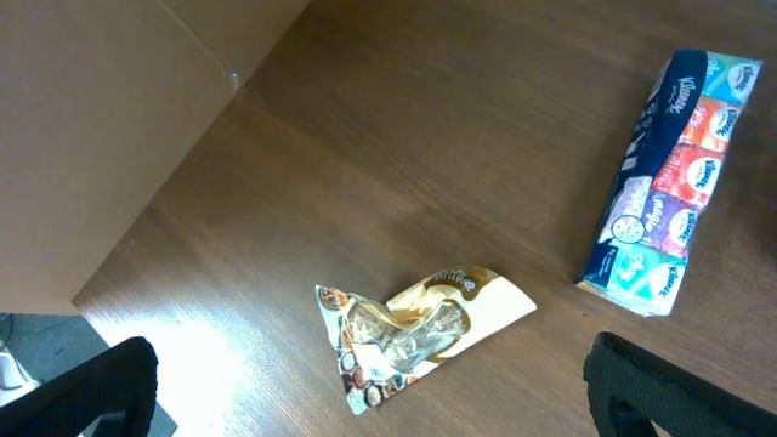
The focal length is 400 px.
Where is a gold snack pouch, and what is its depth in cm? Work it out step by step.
Location: (395, 339)
Edge pixels: (336, 350), (524, 294)
Size in pixels = sqrt((524 - 336)^2 + (350 - 294)^2) = 196 px
Physical size ≈ 19.7 cm
Distance from the camera = focal length * physical size / size in pixels = 400 * 19.7 / 196 = 40.2 cm
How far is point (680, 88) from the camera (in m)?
0.384
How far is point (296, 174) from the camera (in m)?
0.524
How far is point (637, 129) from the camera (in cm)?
42.6
